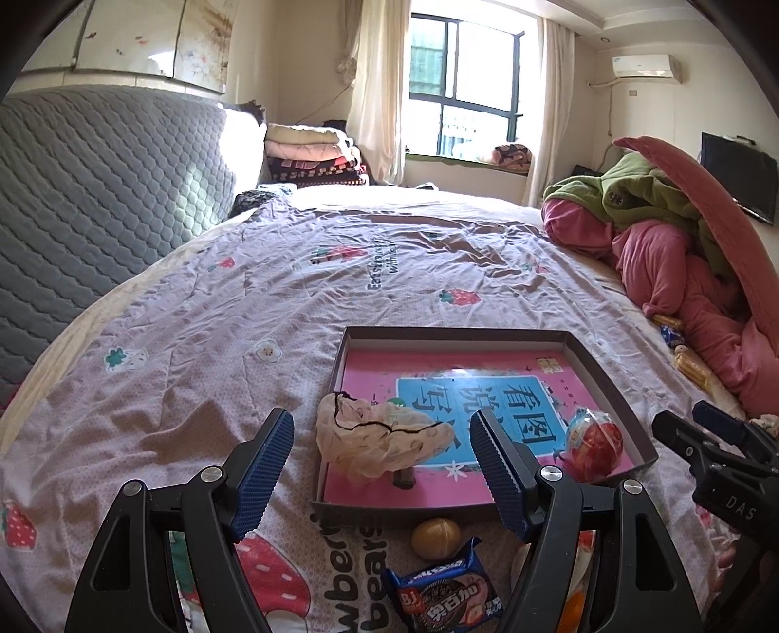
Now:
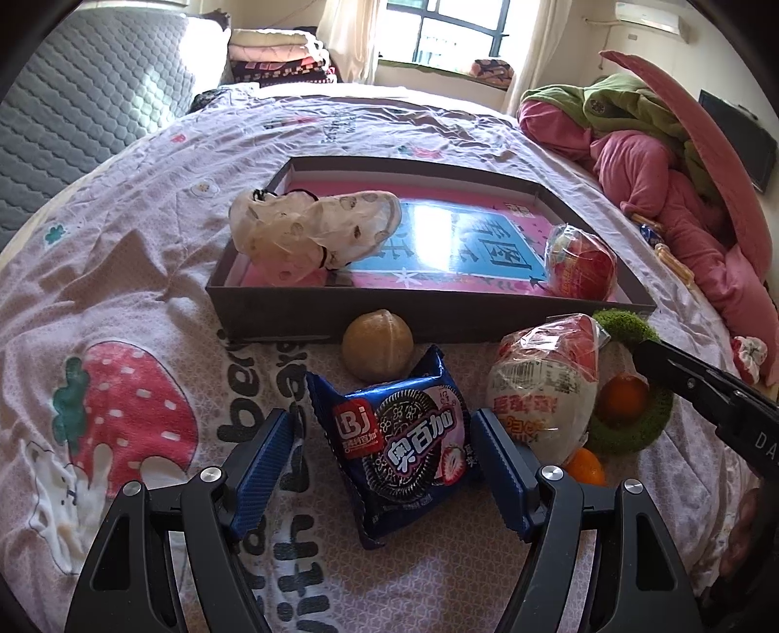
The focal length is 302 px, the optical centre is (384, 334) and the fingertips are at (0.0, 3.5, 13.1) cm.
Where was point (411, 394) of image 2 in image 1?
[444, 582]
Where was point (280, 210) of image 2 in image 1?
[359, 433]
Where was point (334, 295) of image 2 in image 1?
[405, 511]
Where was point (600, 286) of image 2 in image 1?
[606, 467]
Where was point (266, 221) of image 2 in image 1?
[348, 442]
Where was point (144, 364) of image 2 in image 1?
[258, 545]
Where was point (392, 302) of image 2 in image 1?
[447, 511]
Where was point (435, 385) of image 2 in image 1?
[464, 573]
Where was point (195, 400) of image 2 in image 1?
[307, 575]
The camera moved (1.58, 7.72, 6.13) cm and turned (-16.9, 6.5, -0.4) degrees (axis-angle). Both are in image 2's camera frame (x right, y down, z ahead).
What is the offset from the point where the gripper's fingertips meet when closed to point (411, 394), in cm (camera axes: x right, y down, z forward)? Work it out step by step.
Same point in image 1: (444, 582)
Lens distortion: too large to triangulate
Estimated depth ~ 10.6 cm
Right of the camera = (x - centre x) * depth / focal length = (411 - 384) * 10.6 / 302 = 0.9 cm
Down from the camera = (y - centre y) * depth / focal length = (394 - 334) * 10.6 / 302 = 2.1 cm
From the fingertips = (right, down, depth) - fingertips = (0.9, 2.1, 10.6) - (0.0, 3.5, 13.1) = (0.9, -1.4, -2.5) cm
Would the fingertips close on that exact spot? no
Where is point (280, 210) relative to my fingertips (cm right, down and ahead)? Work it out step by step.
Same point in image 1: (359, 433)
Lens distortion: too large to triangulate
Estimated depth ~ 13.9 cm
Right of the camera ~ -5.4 cm
Down from the camera ~ -6.3 cm
From the fingertips = (right, down, depth) - fingertips = (-5.4, -6.3, 13.9) - (0.0, 3.5, 13.1) = (-5.4, -9.8, 0.8) cm
Would the fingertips close on that exact spot? no
